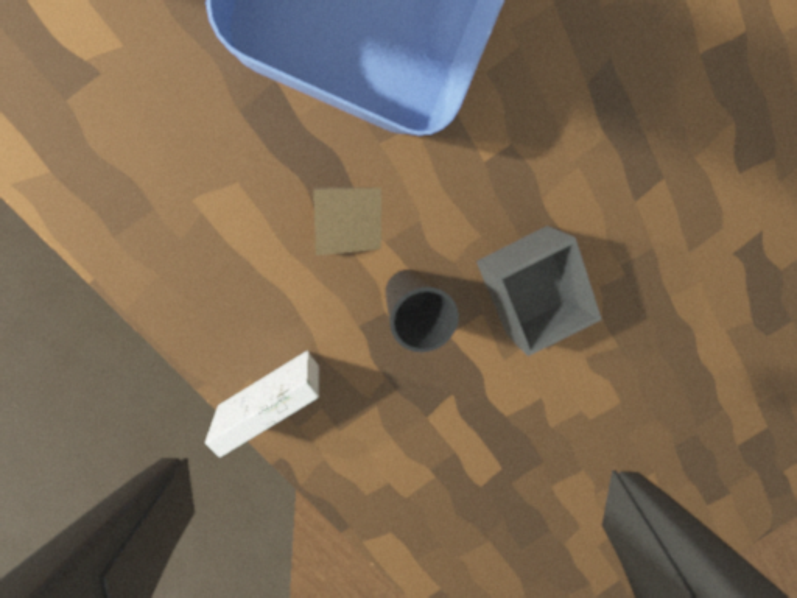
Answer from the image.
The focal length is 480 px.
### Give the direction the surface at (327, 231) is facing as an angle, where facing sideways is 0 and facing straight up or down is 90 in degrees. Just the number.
70

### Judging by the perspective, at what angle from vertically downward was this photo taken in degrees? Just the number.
21

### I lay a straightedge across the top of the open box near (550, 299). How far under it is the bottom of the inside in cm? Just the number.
4.0

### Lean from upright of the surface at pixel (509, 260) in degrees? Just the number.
1

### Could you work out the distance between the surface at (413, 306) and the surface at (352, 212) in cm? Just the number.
8.6

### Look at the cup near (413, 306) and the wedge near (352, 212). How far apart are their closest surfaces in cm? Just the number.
2.2

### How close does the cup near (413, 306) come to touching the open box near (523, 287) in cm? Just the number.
3.7

